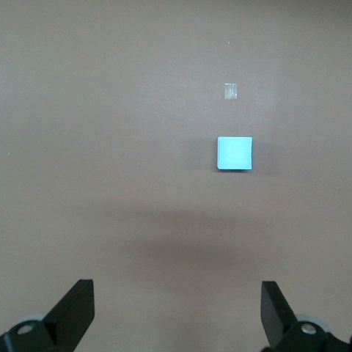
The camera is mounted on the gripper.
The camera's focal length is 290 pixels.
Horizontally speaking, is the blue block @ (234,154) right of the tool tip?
Yes
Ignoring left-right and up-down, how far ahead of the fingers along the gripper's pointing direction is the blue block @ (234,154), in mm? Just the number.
377
